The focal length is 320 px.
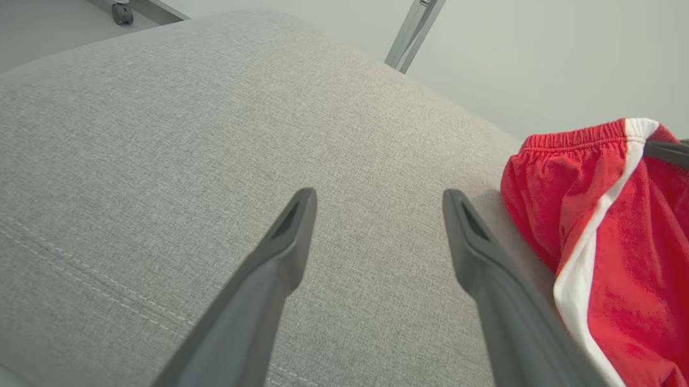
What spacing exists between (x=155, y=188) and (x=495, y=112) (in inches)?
30.51

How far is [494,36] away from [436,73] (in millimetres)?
153

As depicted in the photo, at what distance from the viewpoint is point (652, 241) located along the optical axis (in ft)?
0.70

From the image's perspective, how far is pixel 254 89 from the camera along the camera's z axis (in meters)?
0.29

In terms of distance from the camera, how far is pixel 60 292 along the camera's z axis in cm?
18.5

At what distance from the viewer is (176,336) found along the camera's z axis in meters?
0.19

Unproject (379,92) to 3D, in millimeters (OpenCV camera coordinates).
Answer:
(44, -123, 374)

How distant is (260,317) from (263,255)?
0.052ft

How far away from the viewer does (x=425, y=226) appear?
246mm

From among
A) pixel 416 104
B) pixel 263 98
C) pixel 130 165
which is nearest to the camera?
pixel 130 165

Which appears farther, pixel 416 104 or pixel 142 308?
pixel 416 104

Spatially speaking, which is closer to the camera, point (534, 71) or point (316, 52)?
point (316, 52)

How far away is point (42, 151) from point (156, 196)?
0.08 m

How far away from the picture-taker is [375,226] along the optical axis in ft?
0.77

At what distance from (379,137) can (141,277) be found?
0.704 ft

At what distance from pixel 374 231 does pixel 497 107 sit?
0.68 meters

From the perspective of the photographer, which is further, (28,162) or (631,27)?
(631,27)

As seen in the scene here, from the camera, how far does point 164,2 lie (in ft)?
2.90

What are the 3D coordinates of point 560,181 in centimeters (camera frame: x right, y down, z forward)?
(16.1, -0.9, 22.1)

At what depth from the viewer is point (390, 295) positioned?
209mm

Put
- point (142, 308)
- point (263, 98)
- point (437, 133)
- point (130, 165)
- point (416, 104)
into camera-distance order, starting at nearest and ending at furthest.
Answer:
point (142, 308) → point (130, 165) → point (263, 98) → point (437, 133) → point (416, 104)

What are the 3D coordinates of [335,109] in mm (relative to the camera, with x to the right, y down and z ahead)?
(-8, -83, 309)

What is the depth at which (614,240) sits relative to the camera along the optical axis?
22.1 cm
